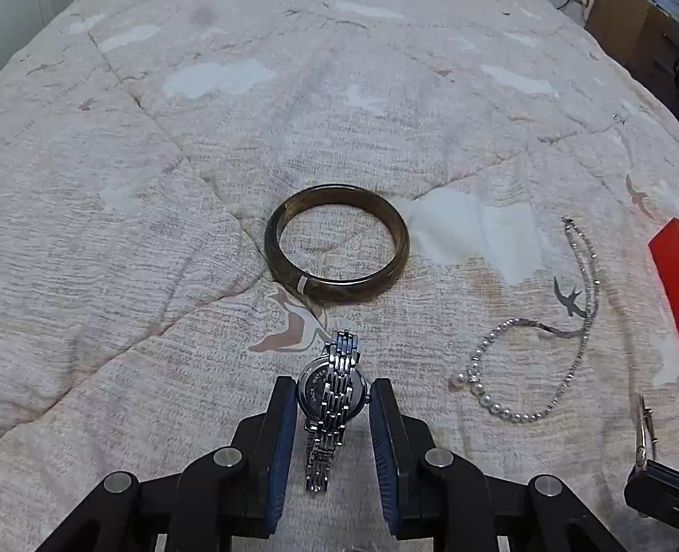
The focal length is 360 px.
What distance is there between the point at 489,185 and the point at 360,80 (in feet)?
0.518

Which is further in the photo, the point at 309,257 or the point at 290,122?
the point at 290,122

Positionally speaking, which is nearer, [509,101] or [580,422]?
[580,422]

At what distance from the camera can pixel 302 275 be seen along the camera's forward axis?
170 millimetres

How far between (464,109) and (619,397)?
0.265 metres

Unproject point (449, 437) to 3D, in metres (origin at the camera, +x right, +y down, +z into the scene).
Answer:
(0.048, 0.068, 0.140)

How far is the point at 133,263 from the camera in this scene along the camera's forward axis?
0.162 meters

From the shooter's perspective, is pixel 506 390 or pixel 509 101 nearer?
pixel 506 390

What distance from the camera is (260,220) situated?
19.1 cm

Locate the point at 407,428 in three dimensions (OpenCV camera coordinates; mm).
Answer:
(18, 41, 90)

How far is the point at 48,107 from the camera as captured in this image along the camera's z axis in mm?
261

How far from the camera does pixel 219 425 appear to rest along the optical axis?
0.132 meters

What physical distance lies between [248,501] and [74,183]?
0.756 feet

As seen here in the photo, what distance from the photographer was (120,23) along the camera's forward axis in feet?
1.360

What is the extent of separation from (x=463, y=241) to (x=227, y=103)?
0.206 metres

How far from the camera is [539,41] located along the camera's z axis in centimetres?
58.5

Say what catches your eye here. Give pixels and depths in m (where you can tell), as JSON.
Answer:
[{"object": "dark brown bangle", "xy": [337, 252]}, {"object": "pink quilted bed cover", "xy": [146, 158], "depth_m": 0.212}, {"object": "silver metal watch", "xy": [329, 400], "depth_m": 0.118}, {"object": "silver pearl necklace", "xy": [543, 341]}]

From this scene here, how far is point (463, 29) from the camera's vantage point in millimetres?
497
